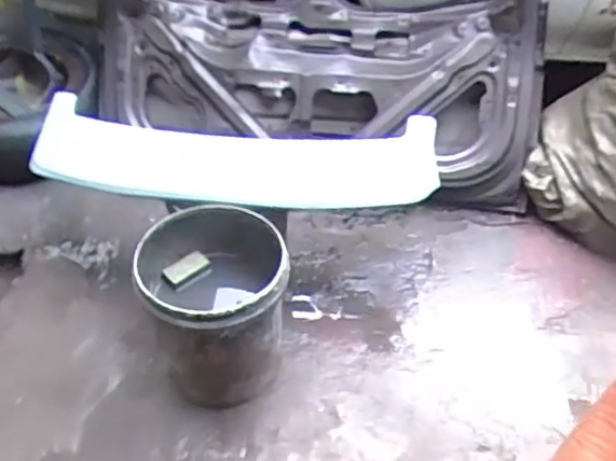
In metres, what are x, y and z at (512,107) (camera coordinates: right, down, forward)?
(0.542, -0.327, 1.701)

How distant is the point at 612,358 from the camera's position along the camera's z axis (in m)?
1.50

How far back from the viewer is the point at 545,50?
175.4cm

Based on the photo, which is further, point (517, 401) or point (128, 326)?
point (128, 326)

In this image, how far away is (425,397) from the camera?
144.5 cm

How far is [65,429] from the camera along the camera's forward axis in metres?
1.38

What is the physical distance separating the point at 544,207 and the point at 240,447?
1021 millimetres

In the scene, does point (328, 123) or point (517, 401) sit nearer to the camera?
point (517, 401)

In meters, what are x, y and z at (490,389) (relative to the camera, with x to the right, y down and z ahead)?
(0.415, 0.362, 1.461)

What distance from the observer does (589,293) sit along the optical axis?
1624 millimetres

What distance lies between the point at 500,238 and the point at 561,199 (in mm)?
189

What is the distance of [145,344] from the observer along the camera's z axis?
61.04 inches

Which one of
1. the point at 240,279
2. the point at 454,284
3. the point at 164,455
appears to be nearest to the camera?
the point at 164,455

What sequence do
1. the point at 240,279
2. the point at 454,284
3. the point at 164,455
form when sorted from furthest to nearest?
1. the point at 454,284
2. the point at 240,279
3. the point at 164,455

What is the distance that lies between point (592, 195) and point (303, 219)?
0.76m

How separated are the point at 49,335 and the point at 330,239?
2.464ft

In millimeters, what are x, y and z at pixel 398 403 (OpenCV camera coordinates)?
(203, 389, 1442)

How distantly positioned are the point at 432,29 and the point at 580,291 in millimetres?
785

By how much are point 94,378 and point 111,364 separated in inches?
1.93

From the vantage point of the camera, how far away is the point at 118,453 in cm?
135.7

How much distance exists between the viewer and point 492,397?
1445 mm

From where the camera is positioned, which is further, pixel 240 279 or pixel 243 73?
pixel 243 73

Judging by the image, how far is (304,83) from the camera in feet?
5.85
